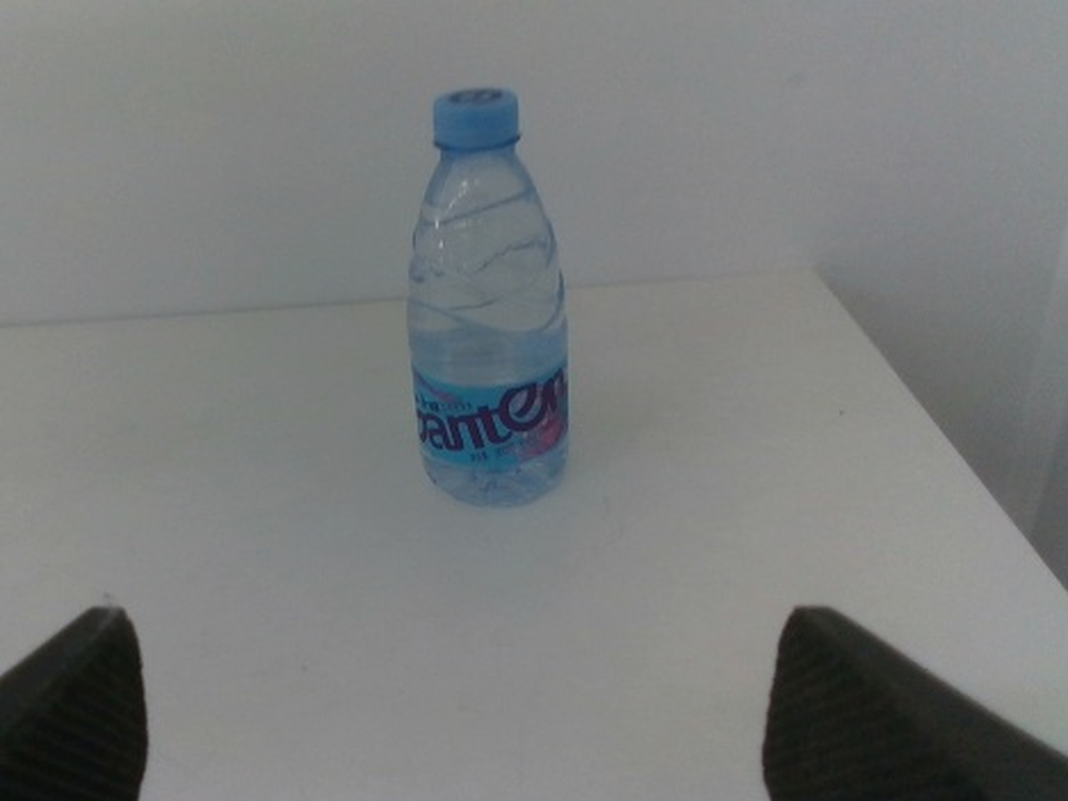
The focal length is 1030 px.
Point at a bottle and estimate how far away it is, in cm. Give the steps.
Pixel: (487, 309)
Opposite edges: (481, 89), (491, 504)
Size in pixels = sqrt((491 - 481)^2 + (504 - 89)^2) = 415 px
Actual size ≈ 16.6 cm
Depth = focal length * actual size / size in pixels = 1030 * 16.6 / 415 = 41.2 cm
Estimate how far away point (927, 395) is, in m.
0.680
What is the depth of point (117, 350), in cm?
61.8
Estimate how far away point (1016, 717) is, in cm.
32.6
